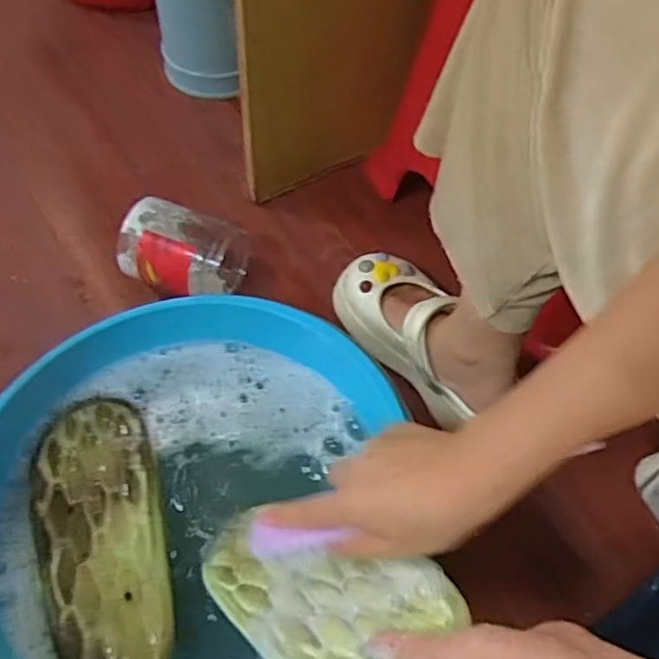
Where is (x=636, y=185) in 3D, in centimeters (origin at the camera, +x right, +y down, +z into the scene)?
(17.8, -8.3, 37.7)

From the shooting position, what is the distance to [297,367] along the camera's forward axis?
2.043ft

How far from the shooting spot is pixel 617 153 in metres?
0.377

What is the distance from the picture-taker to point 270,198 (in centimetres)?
87.5

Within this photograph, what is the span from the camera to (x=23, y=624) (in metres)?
0.499

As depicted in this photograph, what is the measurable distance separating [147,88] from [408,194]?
1.481ft

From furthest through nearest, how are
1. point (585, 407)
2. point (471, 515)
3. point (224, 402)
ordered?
point (224, 402) > point (471, 515) > point (585, 407)

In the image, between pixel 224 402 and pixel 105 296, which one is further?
pixel 105 296

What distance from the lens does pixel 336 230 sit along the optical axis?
850 mm

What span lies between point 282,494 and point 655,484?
29.7 centimetres

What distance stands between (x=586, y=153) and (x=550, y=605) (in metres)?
0.442

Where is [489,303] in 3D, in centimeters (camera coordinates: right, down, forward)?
(13.8, -2.2, 56.3)

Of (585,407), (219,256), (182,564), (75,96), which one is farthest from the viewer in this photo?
(75,96)

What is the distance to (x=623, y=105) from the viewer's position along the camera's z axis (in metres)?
0.363

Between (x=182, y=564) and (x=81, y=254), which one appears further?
(x=81, y=254)

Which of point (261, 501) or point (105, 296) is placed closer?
point (261, 501)

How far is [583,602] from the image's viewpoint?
24.48 inches

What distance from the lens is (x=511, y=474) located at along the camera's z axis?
348 millimetres

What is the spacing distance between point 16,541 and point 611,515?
552 millimetres

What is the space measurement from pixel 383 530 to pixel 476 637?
8.0 centimetres

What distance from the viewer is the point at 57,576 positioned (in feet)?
1.669

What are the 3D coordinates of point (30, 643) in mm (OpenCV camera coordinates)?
(-225, 237, 491)

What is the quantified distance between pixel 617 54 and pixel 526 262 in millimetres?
186
